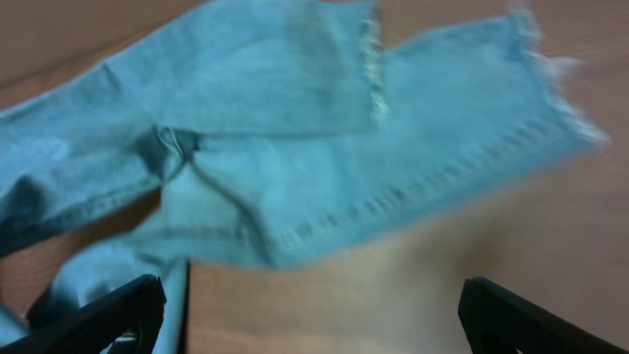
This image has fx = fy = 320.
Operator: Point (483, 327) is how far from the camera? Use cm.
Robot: 8.4 cm
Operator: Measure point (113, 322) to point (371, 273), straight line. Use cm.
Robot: 23.5 cm
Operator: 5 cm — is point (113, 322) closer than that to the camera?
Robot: no
